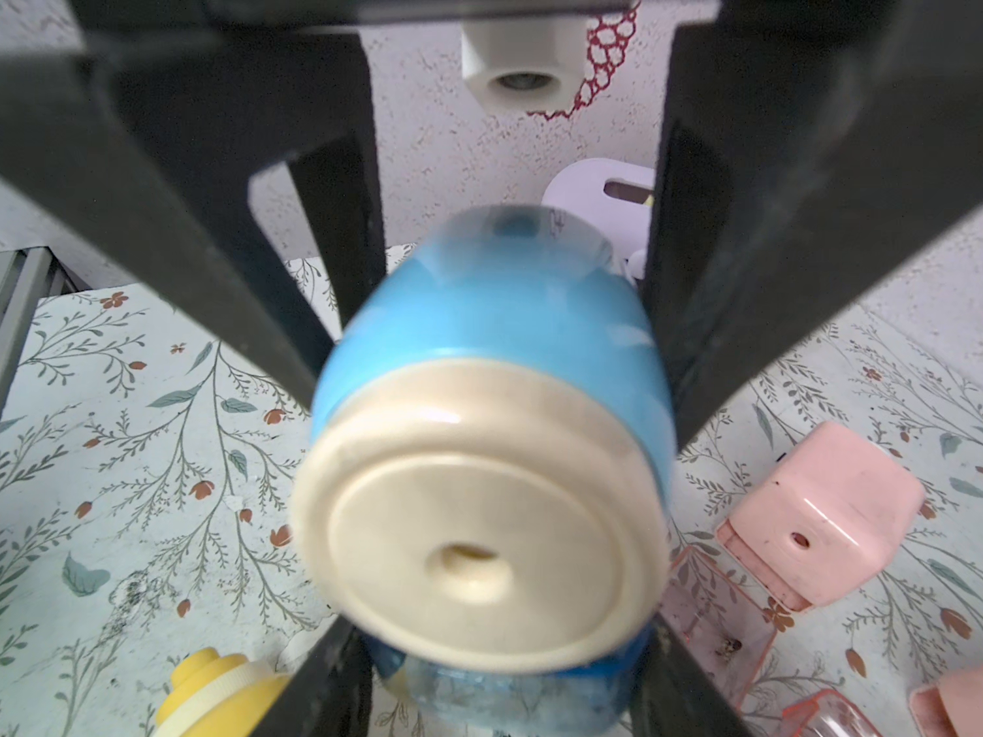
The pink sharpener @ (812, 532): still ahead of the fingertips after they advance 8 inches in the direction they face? No.
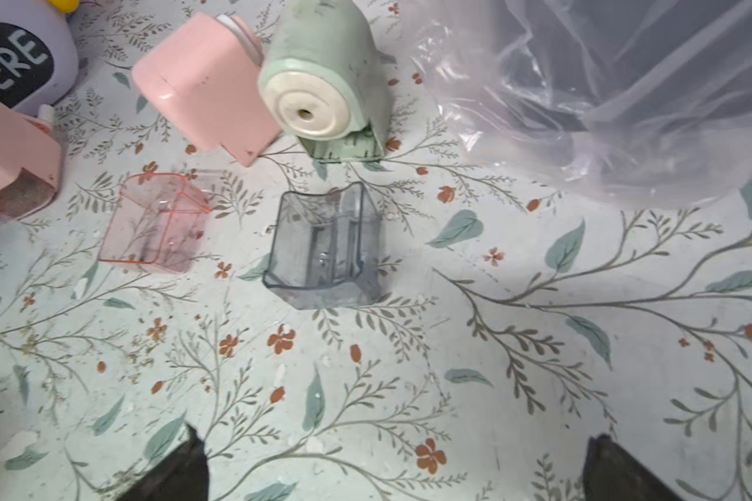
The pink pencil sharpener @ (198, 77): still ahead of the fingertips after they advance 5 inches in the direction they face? Yes.
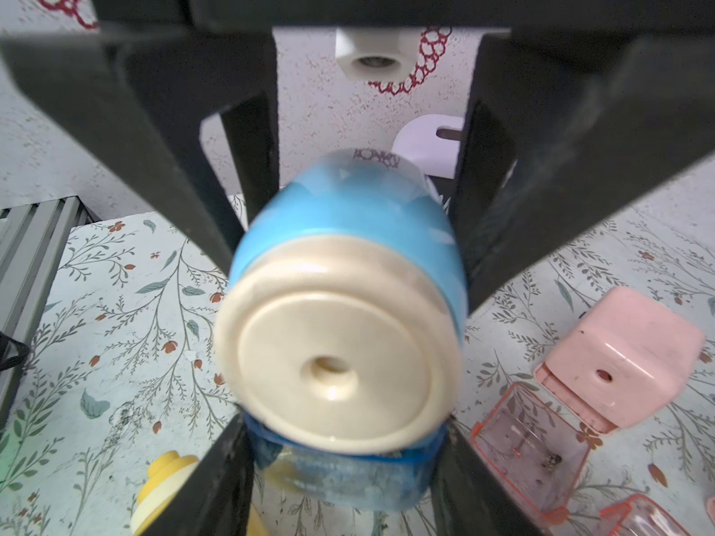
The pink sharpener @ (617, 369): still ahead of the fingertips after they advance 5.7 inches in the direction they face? No.
